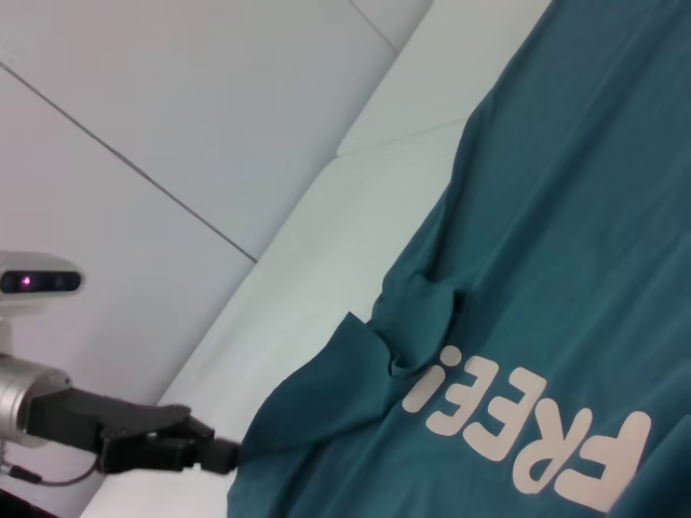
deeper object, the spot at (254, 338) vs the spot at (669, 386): the spot at (254, 338)
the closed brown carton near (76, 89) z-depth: no closed brown carton in view
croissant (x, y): not visible
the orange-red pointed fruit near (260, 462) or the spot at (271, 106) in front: not in this picture
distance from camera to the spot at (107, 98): 80.2 centimeters
